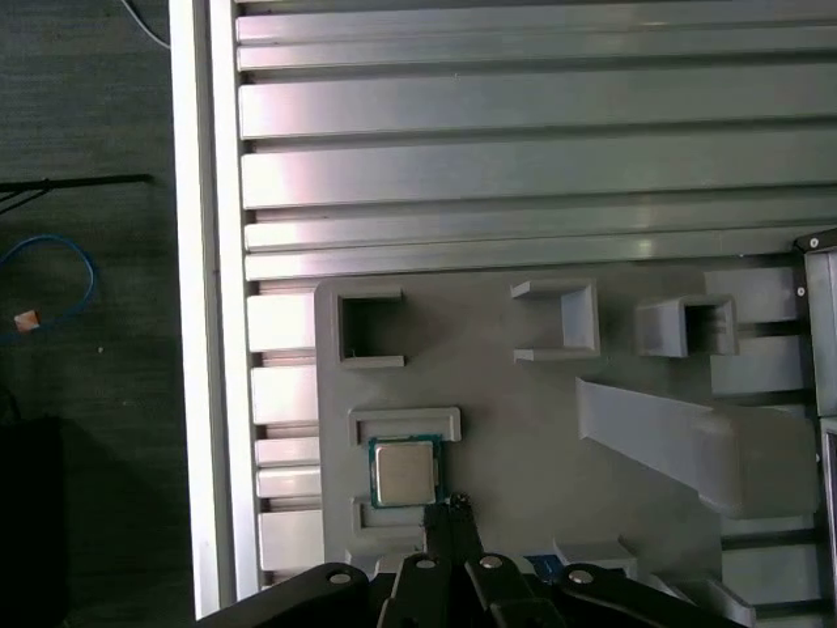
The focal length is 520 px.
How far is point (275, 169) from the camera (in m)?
0.289
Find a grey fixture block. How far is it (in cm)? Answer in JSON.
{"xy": [678, 332], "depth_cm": 24.8}
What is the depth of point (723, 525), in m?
0.290
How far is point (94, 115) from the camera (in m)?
1.143
